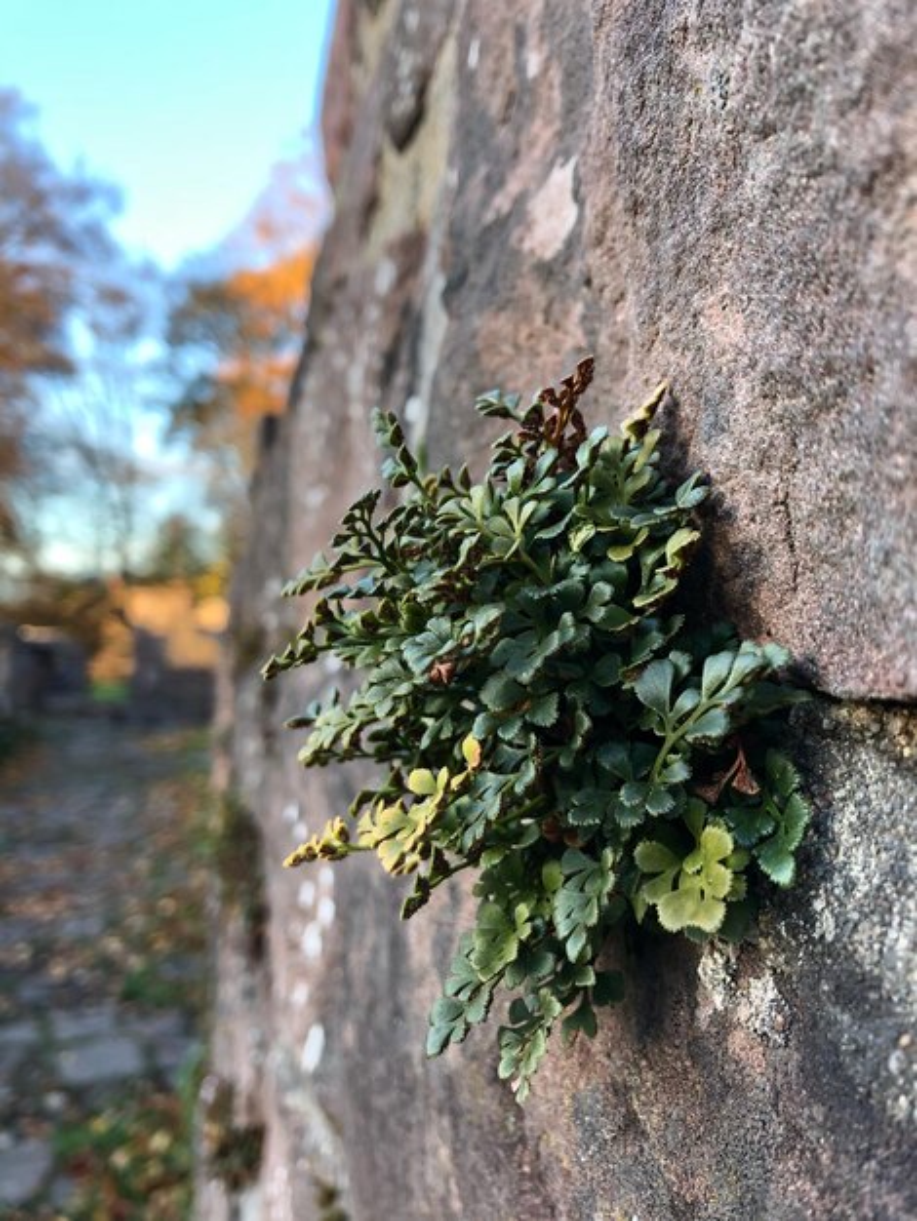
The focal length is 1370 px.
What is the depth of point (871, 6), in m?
1.715
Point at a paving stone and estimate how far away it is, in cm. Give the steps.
Pixel: (100, 1060)
Edge pixels: (59, 1065), (141, 1056)
Apparent size = √((141 - 59)² + (1065 - 1056)²) = 82 px
True size ≈ 25.0 cm
Depth = focal length · true size / apparent size = 1370 · 25.0 / 82 = 417.7 cm
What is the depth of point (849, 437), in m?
1.769
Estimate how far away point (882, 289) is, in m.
1.730
